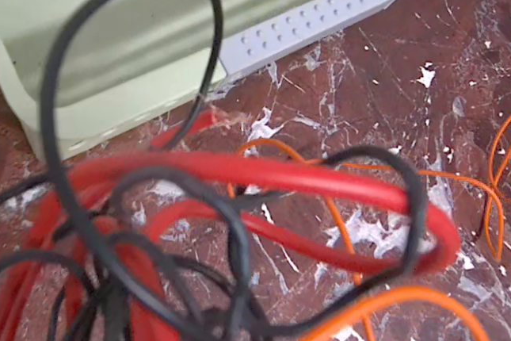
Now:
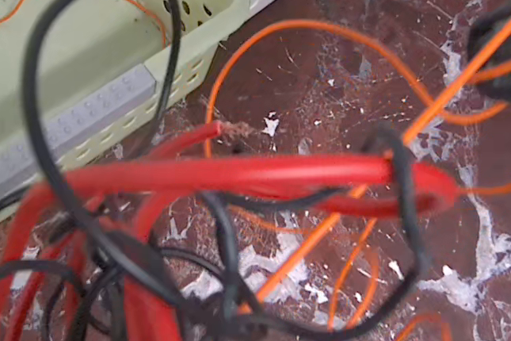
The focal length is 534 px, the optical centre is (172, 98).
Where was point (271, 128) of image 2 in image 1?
[427, 78]
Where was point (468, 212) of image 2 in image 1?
out of view
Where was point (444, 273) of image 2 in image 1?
out of view
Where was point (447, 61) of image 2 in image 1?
out of view
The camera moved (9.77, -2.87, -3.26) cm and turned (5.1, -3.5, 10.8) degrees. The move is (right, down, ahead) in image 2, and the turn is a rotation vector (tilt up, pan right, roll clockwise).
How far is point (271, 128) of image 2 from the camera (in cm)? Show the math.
Same point in image 1: (427, 78)
Lens distortion: small
With the camera's turn undone = (427, 78) rotated by (-5.1, 3.5, -10.8) degrees = (463, 73)
Disparity in x = 463 - 271 = 192 px
Pixels from centre = 463 - 172 = 291 px
Depth = (focal length * move right - pixels from centre * move ahead) / disparity = (534 * 9.77 - 291 * (-3.26)) / 192 = (5217.18 - (-948.66)) / 192 = 6165.84 / 192 = 32.1 cm
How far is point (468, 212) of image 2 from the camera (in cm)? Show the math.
Same point in image 1: out of view, so can't triangulate
Estimated depth ≈ 31.0 cm
